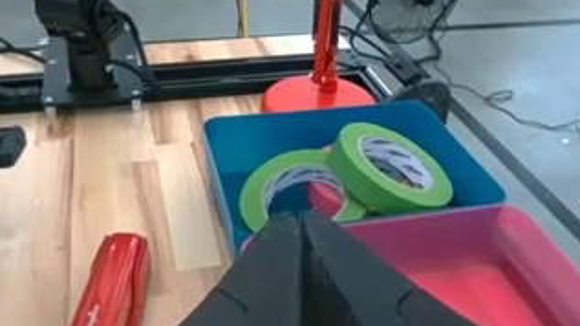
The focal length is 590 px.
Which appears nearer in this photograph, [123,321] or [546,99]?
[123,321]

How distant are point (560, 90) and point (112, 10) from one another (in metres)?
2.543

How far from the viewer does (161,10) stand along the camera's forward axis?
3.238 metres

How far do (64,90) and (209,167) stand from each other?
25.4cm

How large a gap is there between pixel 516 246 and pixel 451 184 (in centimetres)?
10.1

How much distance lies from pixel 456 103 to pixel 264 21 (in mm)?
1169

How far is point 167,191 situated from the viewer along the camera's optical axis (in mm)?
623

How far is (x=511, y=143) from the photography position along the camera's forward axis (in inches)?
94.04

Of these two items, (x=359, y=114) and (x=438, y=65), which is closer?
(x=359, y=114)

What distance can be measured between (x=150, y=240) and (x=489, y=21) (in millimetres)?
3273

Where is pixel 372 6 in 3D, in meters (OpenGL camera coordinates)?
(0.392, 0.759, -2.880)

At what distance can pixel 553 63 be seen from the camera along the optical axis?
302.9 centimetres

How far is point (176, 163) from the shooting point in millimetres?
664

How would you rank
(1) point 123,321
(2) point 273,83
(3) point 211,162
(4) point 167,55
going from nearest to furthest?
1. (1) point 123,321
2. (3) point 211,162
3. (2) point 273,83
4. (4) point 167,55

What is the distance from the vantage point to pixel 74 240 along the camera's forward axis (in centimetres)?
55.0

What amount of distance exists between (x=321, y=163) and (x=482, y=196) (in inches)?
6.11

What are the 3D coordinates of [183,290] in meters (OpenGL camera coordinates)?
(-0.093, -0.110, -0.514)

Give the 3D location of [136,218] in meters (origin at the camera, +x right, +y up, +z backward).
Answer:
(-0.154, -0.055, -0.583)

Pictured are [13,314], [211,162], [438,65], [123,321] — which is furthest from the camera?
[438,65]

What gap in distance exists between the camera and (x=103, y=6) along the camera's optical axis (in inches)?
27.15

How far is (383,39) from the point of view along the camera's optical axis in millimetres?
2970

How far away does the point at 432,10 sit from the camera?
2921mm

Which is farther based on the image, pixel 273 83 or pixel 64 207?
pixel 273 83
